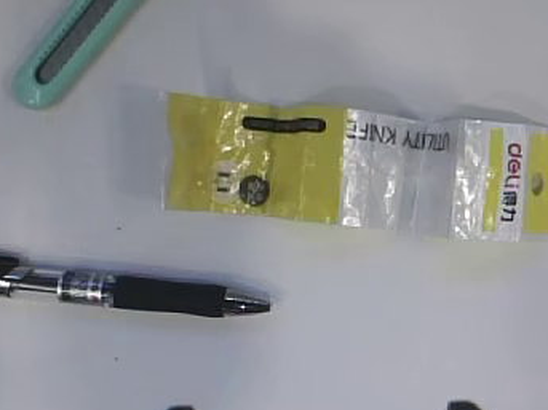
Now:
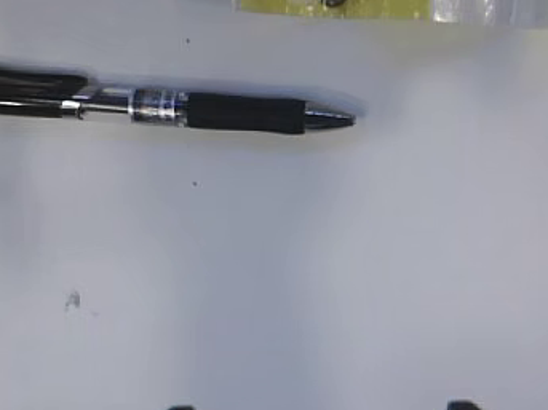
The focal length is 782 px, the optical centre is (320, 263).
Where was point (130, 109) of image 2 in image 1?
[58, 289]
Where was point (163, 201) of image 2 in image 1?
[84, 376]
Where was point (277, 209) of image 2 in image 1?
[194, 386]
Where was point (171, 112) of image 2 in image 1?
[98, 294]
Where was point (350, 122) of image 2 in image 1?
[267, 307]
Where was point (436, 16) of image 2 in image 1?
[345, 221]
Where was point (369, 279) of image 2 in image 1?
out of view
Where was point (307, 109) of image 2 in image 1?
[227, 295]
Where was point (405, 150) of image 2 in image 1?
[316, 335]
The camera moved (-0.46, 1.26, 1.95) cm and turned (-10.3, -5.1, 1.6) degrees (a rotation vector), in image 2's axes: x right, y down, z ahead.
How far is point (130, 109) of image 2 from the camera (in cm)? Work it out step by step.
Same point in image 1: (58, 289)
Lens distortion: small
Corrected for the turn = (58, 289) rotated by (10.3, 5.1, -1.6) degrees = (130, 155)
Disparity in y = 155 - 109 = 46 px
Pixels from centre = 155 - 263 = -108 px
Depth = (focal length · move down - pixels from centre · move ahead) / disparity = (782 · 1.26 - (-108) · 1.95) / 46 = (985.32 - (-210.6)) / 46 = 1195.92 / 46 = 26.0 cm
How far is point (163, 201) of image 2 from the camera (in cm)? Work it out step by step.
Same point in image 1: (84, 376)
Lens distortion: small
Corrected for the turn = (84, 376) rotated by (10.3, 5.1, -1.6) degrees = (161, 239)
Disparity in y = 239 - 201 = 38 px
Pixels from centre = 239 - 263 = -24 px
Depth = (focal length · move down - pixels from centre · move ahead) / disparity = (782 · 1.26 - (-24) · 1.95) / 38 = (985.32 - (-46.8)) / 38 = 1032.12 / 38 = 27.2 cm
